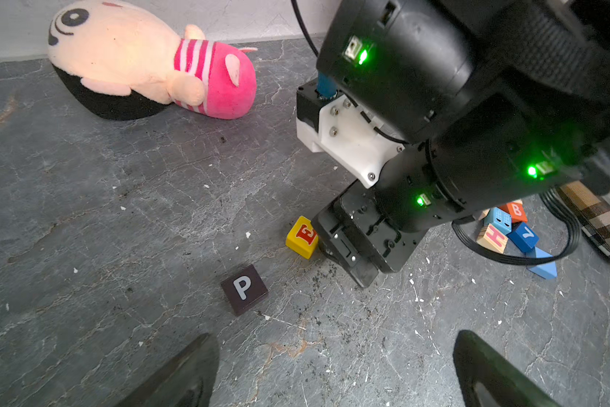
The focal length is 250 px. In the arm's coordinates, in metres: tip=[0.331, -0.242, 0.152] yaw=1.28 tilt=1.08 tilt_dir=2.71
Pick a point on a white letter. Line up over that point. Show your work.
White letter: pixel (514, 212)
Going straight down, the gripper lands at: (296, 370)
Error right in the image ≈ 0.298 m
Error up in the image ≈ 0.185 m
Image right, in the arm's axes = (cos(yaw), sin(yaw)) = (cos(1.28), sin(1.28)) = (0.287, 0.958)
Image up, in the arm's axes = (-sin(yaw), cos(yaw)) = (-0.958, 0.287)
Move = error right · image right + error up · image up = 0.298 · (0.287, 0.958) + 0.185 · (-0.958, 0.287) = (-0.092, 0.339) m
Target = tip + move = (0.331, -0.242) + (-0.092, 0.339) = (0.239, 0.097) m
Length of the move = √((-0.092)² + 0.339²) = 0.351 m
Lined up already (within 0.02 m)? 0.351 ≥ 0.02, so no
